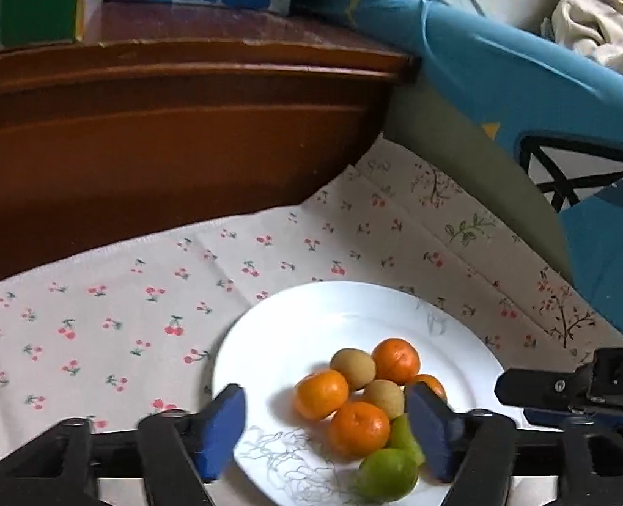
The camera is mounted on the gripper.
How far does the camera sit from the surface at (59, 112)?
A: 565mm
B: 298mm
B
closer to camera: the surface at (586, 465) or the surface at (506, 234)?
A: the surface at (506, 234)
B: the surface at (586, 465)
B
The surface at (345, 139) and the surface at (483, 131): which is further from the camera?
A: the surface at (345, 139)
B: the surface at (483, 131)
A
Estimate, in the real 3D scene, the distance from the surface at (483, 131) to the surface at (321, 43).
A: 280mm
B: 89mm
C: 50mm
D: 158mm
D
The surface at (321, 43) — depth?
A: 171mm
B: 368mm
B
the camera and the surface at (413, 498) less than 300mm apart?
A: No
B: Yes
B
